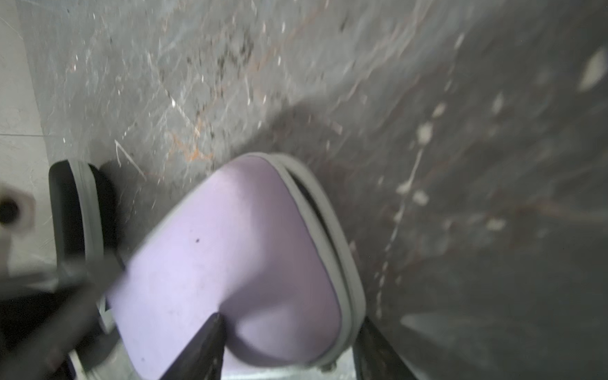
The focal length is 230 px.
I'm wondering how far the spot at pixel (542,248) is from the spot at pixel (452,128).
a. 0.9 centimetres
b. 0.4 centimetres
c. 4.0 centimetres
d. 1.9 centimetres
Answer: c.
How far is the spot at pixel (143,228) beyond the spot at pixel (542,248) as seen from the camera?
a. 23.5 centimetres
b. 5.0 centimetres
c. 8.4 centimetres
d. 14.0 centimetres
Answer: d.
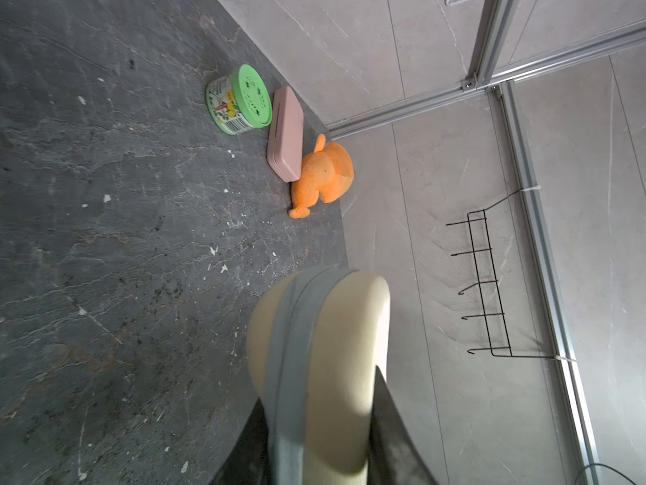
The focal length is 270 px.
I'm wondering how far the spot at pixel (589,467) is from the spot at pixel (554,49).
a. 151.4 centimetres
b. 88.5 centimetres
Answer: b.
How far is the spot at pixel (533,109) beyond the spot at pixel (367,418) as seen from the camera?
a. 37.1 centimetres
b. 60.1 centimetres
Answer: b.
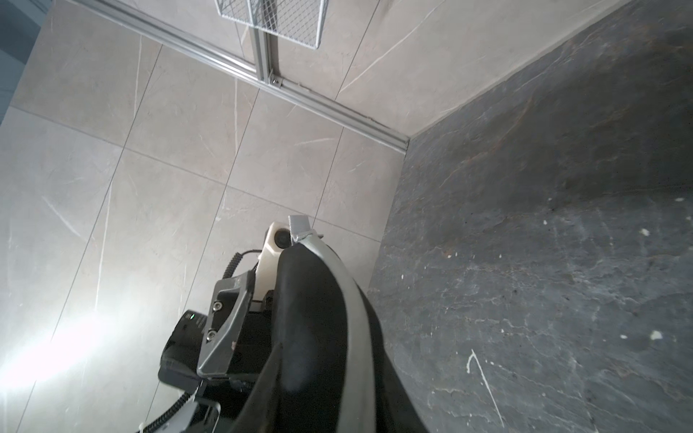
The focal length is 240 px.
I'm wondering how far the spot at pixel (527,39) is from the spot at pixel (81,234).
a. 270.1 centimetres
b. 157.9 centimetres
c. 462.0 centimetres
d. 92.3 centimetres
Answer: d.
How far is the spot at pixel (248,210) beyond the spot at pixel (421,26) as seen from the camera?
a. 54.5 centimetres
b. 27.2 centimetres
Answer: b.
